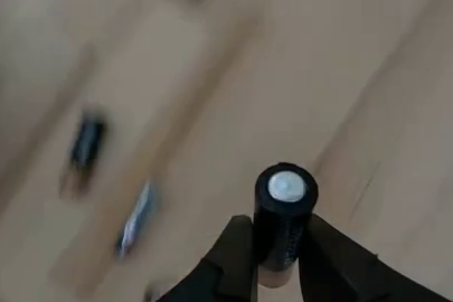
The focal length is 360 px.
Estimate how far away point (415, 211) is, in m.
0.206
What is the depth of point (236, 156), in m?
0.210
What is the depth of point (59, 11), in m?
0.214
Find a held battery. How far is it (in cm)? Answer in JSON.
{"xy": [282, 219], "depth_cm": 7.5}
